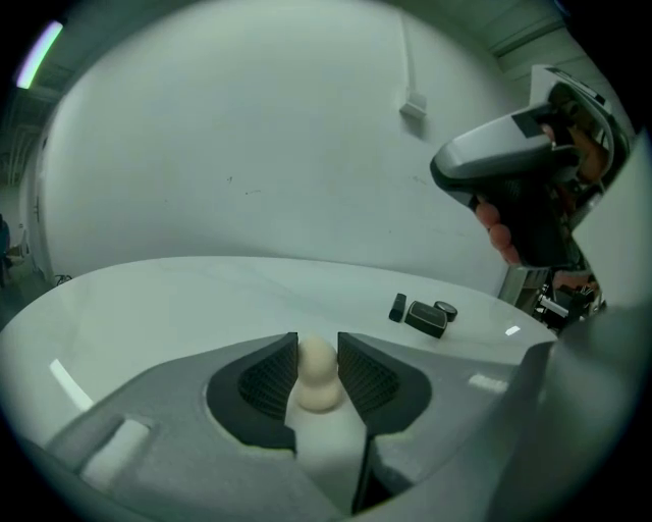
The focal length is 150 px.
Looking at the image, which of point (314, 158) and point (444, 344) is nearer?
point (444, 344)

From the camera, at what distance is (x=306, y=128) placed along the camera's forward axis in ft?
1.213

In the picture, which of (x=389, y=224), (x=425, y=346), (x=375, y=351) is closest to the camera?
(x=375, y=351)

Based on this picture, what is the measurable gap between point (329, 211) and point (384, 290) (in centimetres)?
26.9

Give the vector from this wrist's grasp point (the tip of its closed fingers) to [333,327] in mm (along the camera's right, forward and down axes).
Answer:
(4, 91, 41)

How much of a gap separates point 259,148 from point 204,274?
37.5cm

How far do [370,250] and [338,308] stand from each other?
29.6 centimetres

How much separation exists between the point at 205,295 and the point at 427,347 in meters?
0.346

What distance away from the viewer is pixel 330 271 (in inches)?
16.02

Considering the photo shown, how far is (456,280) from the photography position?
1.922 ft

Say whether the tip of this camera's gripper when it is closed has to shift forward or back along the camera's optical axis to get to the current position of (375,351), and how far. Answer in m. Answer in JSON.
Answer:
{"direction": "back", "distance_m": 0.031}

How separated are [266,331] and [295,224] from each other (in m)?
0.332

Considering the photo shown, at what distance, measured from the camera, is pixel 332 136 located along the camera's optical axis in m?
0.384

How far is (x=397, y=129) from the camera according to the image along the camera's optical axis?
1.280ft

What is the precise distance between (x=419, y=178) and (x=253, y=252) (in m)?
0.600

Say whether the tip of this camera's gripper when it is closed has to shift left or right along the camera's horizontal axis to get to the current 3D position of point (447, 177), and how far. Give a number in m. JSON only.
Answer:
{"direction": "right", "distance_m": 0.071}

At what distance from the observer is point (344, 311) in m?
0.242

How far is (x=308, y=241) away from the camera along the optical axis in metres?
0.461

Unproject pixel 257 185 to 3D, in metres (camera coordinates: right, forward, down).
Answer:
(-0.196, 0.401, -0.216)

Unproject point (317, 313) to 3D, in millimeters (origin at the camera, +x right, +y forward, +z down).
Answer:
(-11, 227, 83)

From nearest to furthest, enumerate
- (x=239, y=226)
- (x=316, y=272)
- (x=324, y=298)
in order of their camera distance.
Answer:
(x=324, y=298) → (x=316, y=272) → (x=239, y=226)

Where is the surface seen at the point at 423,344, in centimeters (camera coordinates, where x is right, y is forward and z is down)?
(14.0, 18.0, 12.0)

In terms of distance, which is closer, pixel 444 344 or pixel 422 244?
pixel 444 344

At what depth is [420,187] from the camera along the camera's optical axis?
17.80 inches

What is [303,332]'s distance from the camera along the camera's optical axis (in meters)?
0.183

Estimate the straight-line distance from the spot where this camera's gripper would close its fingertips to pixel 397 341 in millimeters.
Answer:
133

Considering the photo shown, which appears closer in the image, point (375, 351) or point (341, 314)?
point (375, 351)
